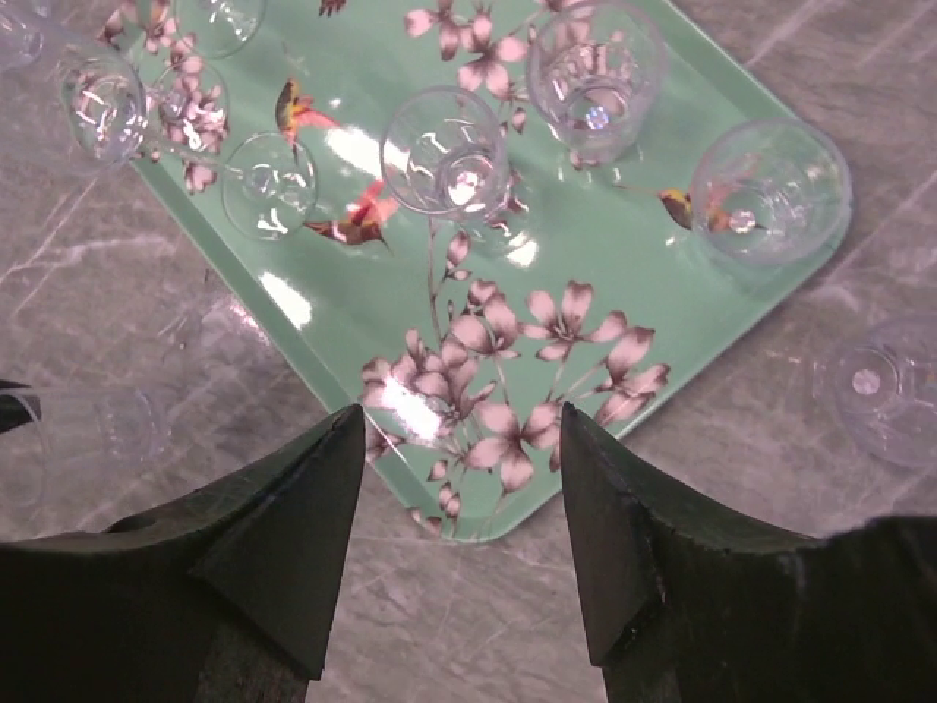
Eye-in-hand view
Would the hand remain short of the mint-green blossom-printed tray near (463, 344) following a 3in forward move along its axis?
yes
